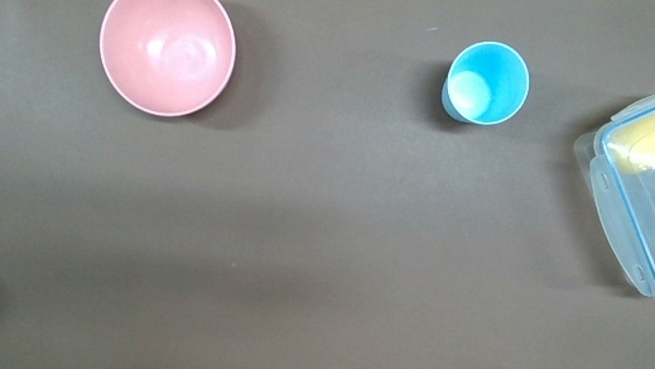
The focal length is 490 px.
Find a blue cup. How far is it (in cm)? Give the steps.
Position in the image: (486, 86)
Edge pixels: (485, 42), (485, 124)
Span in pixels = 124 - 42 = 82 px
Physical span ~ 8.2 cm
Depth = focal length * physical span / span in pixels = 490 * 8.2 / 82 = 49.0 cm
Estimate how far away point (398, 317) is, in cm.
56.0
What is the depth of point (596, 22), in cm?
51.9
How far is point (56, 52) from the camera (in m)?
0.527
